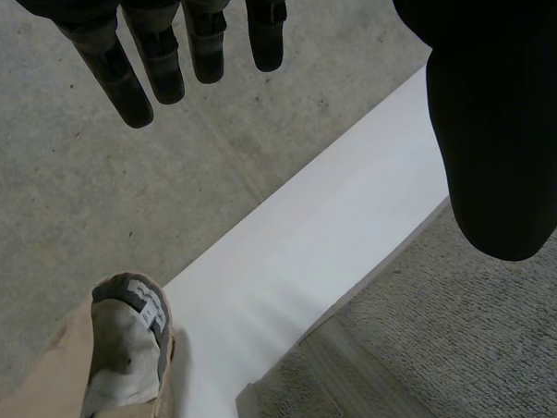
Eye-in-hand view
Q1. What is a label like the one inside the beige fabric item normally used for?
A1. Showing brand, size or care details

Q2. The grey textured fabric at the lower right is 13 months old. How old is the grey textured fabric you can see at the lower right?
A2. 13 months

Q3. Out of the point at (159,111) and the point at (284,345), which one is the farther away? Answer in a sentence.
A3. For the point at (159,111) versus the point at (284,345), the deeper object is the point at (159,111).

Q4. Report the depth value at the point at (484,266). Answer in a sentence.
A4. From where the picture was taken, the point at (484,266) is about 9.5 inches away.

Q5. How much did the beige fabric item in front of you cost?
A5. I can't tell its price from the photo

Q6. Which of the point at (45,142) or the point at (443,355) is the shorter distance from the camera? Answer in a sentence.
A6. The point at (45,142) and the point at (443,355) differ in depth, and the closer of them is the point at (443,355).

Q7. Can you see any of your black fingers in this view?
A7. Yes, at the top

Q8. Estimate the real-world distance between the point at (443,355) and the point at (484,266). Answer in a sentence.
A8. The distance of the point at (443,355) from the point at (484,266) is about 2.8 inches.

